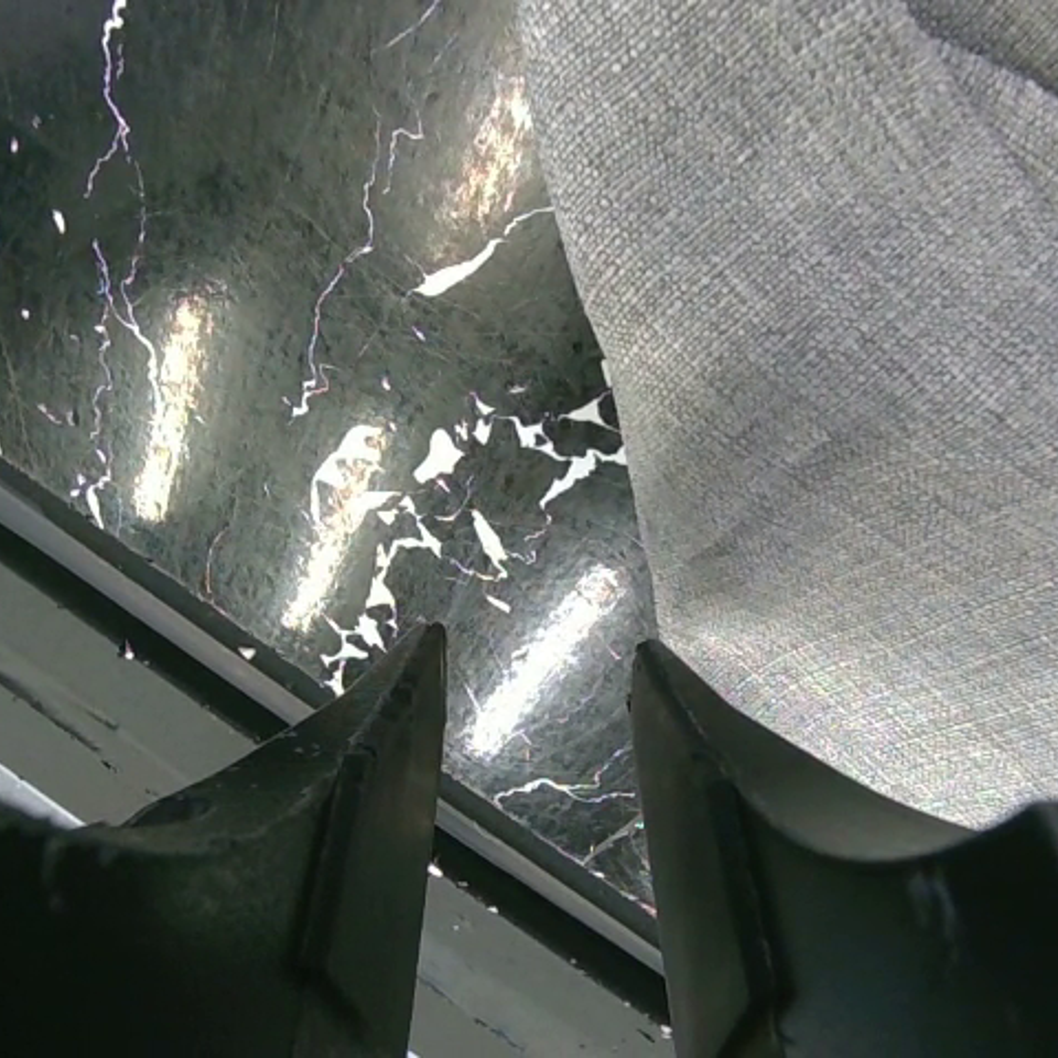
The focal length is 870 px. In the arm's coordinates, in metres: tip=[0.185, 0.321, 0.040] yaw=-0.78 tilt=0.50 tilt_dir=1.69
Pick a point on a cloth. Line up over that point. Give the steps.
Cloth: pixel (900, 252)
Where the gripper would land: (589, 561)
Error right in the image ≈ 0.046 m
Error up in the image ≈ 0.068 m
Image right, in the arm's axes = (cos(yaw), sin(yaw)) = (cos(-0.78), sin(-0.78)) = (0.711, -0.703)
Image up, in the arm's axes = (-sin(yaw), cos(yaw)) = (0.703, 0.711)
Move = error right × image right + error up × image up = 0.046 × (0.711, -0.703) + 0.068 × (0.703, 0.711) = (0.081, 0.016) m
New position = tip + move = (0.185, 0.321) + (0.081, 0.016) = (0.266, 0.337) m
Length of the move = √(0.081² + 0.016²) = 0.083 m
Lined up before the move (within 0.02 m)? 0.083 ≥ 0.02, so no
